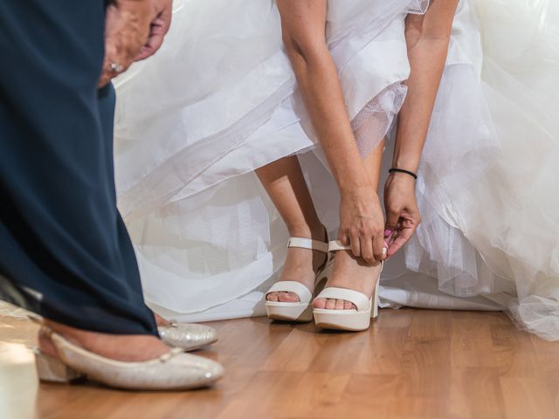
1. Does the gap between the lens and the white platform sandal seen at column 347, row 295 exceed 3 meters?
no
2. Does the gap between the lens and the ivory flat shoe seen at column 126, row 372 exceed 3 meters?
no
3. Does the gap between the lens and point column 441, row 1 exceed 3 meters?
no
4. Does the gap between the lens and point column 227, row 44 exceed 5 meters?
no
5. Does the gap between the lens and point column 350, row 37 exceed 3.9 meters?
no
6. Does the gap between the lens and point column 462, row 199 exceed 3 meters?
no
